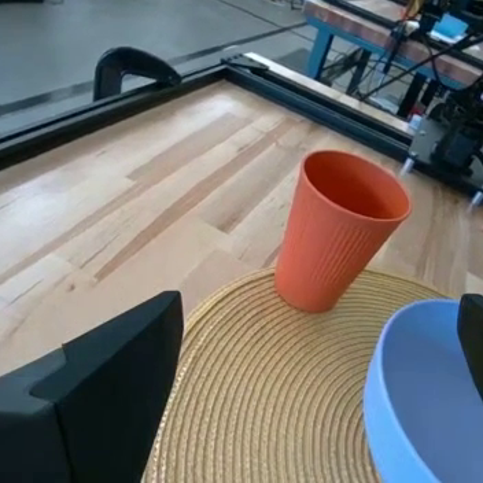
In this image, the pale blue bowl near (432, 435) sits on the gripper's right.
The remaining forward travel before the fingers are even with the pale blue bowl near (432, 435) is 142 millimeters.
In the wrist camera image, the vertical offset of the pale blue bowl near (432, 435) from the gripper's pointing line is 173 millimeters down.
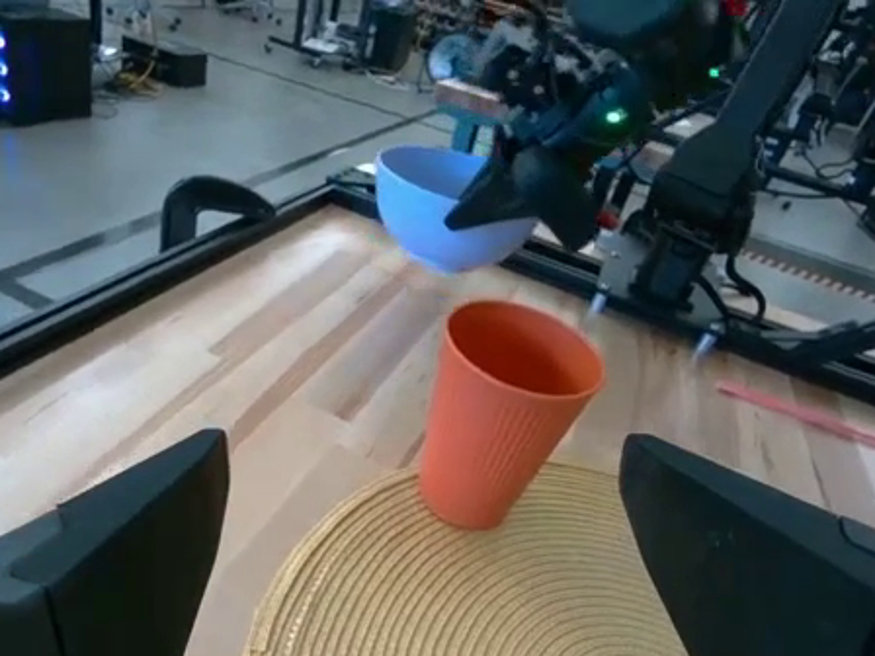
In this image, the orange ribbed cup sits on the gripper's right.
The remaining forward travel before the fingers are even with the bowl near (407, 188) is 403 millimeters.
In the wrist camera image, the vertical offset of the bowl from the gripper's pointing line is 12 millimeters up.
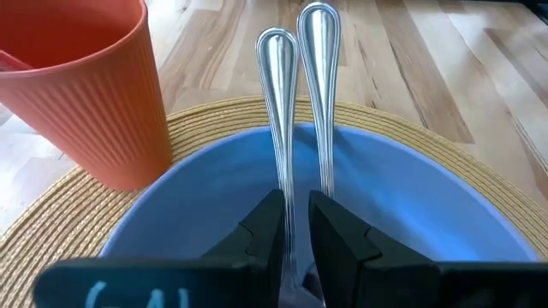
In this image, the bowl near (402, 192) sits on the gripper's right.
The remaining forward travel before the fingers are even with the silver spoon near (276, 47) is 9 millimeters.
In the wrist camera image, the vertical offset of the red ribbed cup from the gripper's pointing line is 38 millimeters up.
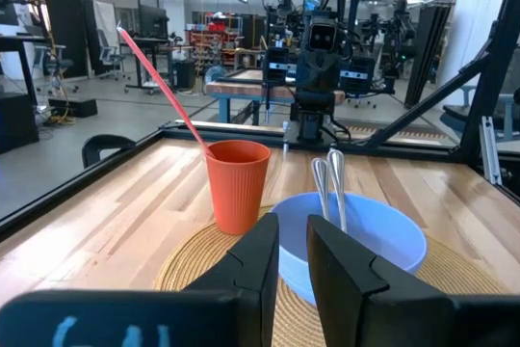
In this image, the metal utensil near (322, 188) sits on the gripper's right.
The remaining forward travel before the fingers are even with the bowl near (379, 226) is 219 millimeters.
